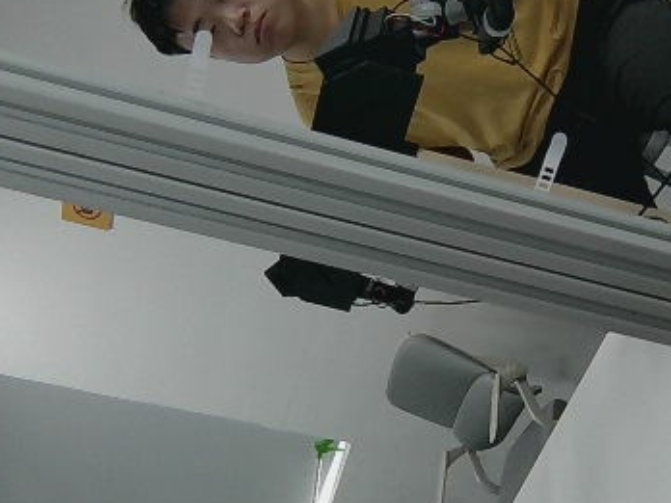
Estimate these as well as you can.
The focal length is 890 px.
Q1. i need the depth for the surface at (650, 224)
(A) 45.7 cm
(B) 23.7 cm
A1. A

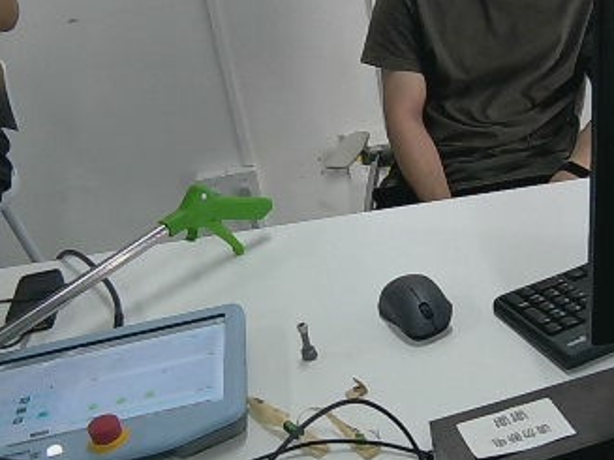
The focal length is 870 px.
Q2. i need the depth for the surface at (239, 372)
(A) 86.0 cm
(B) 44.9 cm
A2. A

